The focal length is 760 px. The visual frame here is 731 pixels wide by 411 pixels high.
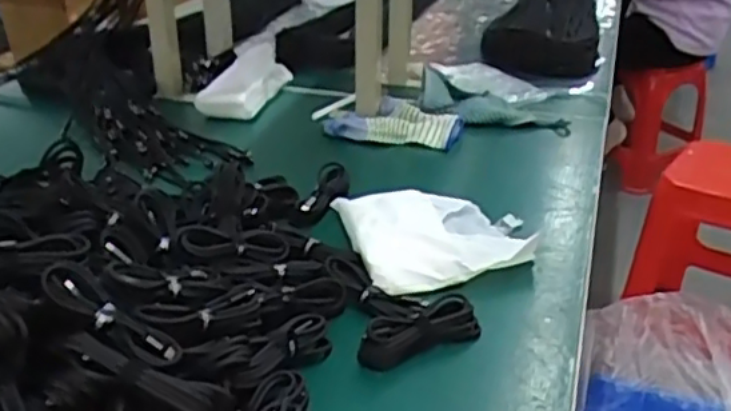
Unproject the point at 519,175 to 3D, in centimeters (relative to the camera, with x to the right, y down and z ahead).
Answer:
(21.5, -4.2, 105.8)

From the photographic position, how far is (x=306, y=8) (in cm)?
162.1

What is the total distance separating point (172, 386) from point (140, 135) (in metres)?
0.599

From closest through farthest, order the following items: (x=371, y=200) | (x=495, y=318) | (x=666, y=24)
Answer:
(x=495, y=318), (x=371, y=200), (x=666, y=24)

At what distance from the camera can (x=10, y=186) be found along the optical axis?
2.229 feet

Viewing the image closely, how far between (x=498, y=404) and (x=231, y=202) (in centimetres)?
30.7

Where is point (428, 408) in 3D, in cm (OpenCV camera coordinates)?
(4.8, 15.5, 57.7)

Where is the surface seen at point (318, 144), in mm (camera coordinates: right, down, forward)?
(-69, -88, 1100)

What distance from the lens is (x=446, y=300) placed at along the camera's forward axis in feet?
2.192

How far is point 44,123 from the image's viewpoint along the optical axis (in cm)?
117.2

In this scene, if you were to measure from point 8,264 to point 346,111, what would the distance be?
64.5 centimetres

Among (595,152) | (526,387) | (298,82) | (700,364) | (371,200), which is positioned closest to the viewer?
(526,387)

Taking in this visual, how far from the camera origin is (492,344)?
25.72 inches

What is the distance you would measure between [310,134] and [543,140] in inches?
13.41

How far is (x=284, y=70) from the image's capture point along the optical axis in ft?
3.845

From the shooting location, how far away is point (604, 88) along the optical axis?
1.310 m

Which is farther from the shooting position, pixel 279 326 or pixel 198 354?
pixel 279 326

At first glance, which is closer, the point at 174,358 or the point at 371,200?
the point at 174,358

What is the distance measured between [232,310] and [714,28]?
2085 mm

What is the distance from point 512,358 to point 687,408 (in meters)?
0.907

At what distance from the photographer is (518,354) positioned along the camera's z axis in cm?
64.4

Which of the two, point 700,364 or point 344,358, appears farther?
point 700,364

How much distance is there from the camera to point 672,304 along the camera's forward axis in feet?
5.102
